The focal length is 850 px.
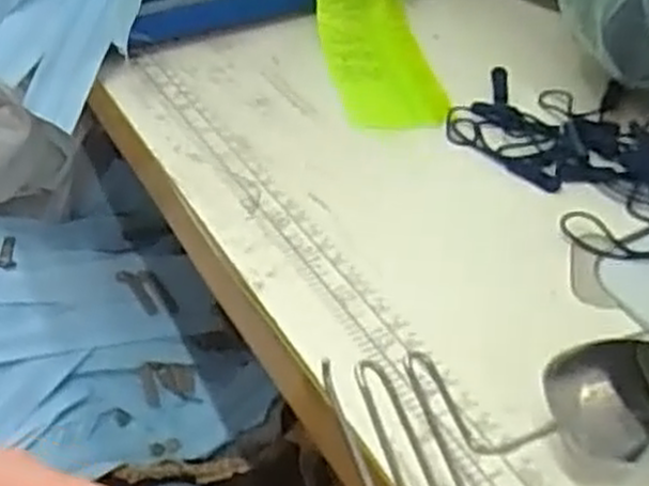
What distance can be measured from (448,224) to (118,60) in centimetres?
20.8

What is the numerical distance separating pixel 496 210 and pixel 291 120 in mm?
118

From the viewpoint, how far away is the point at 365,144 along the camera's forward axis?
44.0cm

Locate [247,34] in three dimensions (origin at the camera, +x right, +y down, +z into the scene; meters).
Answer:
(-0.046, -0.127, 0.508)

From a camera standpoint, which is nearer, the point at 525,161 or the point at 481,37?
the point at 525,161

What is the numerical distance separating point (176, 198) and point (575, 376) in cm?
19.6

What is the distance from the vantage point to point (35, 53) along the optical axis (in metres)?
0.444

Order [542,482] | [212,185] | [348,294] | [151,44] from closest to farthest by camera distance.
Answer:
[542,482], [348,294], [212,185], [151,44]

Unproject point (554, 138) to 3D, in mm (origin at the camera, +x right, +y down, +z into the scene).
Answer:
(108, -52, 432)

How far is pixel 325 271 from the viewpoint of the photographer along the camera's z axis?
371 mm

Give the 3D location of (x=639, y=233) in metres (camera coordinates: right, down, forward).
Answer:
(0.129, -0.006, 0.390)

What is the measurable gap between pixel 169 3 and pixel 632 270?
0.276 metres

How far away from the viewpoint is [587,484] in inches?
12.02

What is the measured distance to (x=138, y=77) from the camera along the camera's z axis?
0.471 metres

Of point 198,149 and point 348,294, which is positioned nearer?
point 348,294

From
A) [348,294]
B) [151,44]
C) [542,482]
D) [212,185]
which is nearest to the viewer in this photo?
[542,482]

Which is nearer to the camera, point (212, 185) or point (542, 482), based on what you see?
point (542, 482)

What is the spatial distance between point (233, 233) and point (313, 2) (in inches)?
7.78

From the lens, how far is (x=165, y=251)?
0.670m

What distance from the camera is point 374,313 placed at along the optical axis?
35.4 centimetres

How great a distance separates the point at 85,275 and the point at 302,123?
0.885 ft

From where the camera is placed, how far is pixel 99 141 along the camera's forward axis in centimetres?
65.1

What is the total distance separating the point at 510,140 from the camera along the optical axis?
17.08 inches
